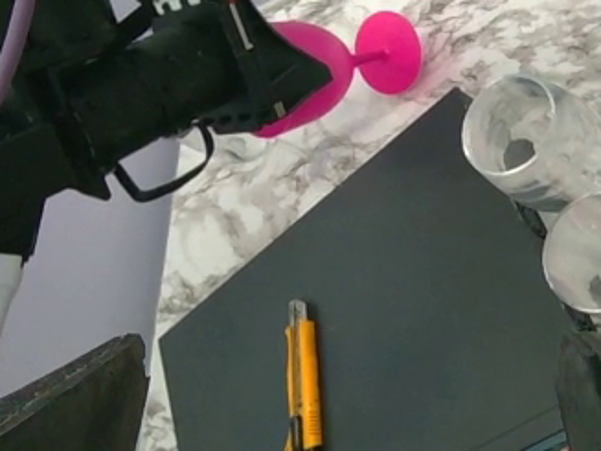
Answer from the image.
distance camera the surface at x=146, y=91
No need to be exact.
16 in
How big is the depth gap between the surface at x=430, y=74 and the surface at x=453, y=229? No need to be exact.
5 in
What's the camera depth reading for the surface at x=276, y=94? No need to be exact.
19 in
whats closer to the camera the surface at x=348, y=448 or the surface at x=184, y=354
the surface at x=348, y=448
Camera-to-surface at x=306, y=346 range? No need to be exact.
25 in
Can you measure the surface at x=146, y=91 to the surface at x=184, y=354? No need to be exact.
16 in
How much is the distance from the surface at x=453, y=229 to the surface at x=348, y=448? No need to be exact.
8 in
